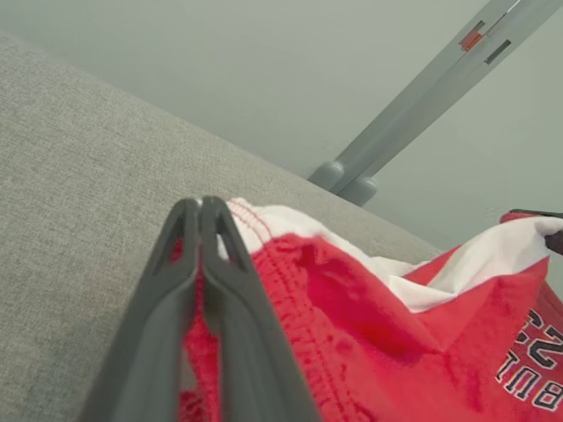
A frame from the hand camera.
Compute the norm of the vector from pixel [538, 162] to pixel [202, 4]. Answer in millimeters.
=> Straight line: 549mm.
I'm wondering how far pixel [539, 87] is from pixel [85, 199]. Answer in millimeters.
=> Best guess: 634mm.
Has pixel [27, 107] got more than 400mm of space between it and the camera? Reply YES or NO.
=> NO.
